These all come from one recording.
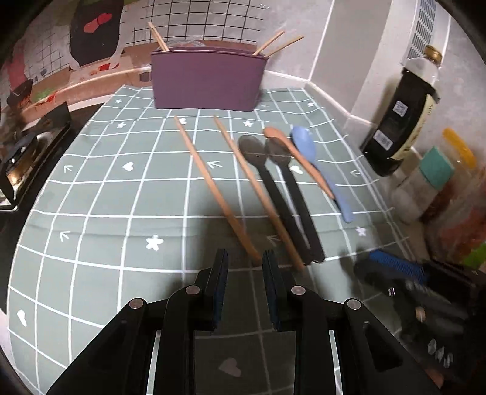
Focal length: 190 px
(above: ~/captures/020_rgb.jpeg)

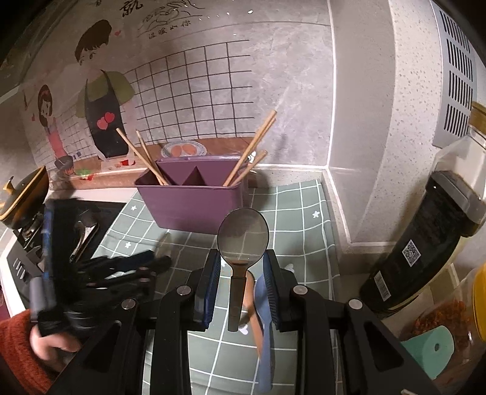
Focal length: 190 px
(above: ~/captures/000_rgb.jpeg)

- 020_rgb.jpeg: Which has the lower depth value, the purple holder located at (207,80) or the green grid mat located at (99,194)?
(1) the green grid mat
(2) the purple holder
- (1) the green grid mat
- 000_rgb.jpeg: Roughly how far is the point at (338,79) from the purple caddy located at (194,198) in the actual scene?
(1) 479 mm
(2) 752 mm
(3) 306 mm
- (3) 306 mm
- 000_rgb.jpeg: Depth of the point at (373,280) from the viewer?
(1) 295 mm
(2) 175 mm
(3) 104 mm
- (2) 175 mm
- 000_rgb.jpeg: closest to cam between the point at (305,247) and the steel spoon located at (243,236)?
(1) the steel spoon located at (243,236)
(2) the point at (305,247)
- (1) the steel spoon located at (243,236)
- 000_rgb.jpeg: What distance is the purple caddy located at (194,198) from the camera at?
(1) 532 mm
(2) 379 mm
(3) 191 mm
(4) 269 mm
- (4) 269 mm
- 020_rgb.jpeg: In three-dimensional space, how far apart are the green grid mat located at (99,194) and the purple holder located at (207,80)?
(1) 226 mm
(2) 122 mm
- (1) 226 mm
